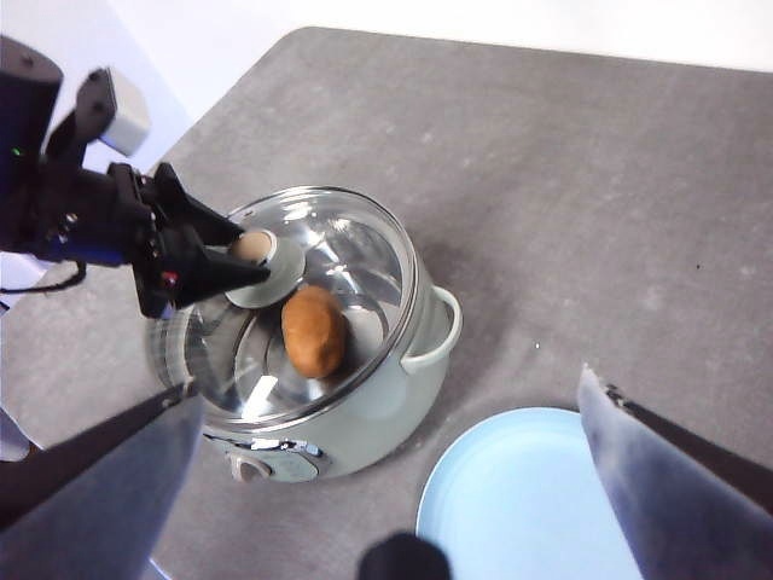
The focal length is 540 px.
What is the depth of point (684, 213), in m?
0.561
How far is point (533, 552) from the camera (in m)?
0.422
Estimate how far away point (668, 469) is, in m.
0.094
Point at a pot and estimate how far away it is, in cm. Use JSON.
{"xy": [283, 425], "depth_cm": 39.9}
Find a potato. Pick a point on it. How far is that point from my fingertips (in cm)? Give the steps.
Where the fingertips would meet: pixel (395, 393), depth ≈ 13.4 cm
Potato: pixel (312, 319), depth ≈ 48.1 cm
Forward = object depth − fingertip depth = 48.1 − 13.4 = 34.7 cm
Right of the fingertips ≈ -7.4 cm
Down from the fingertips ≈ 0.2 cm
Straight-line distance = √(forward² + right² + down²) = √(34.7² + (-7.4)² + 0.2²) = 35.5 cm
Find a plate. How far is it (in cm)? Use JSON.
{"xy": [513, 506], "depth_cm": 44.4}
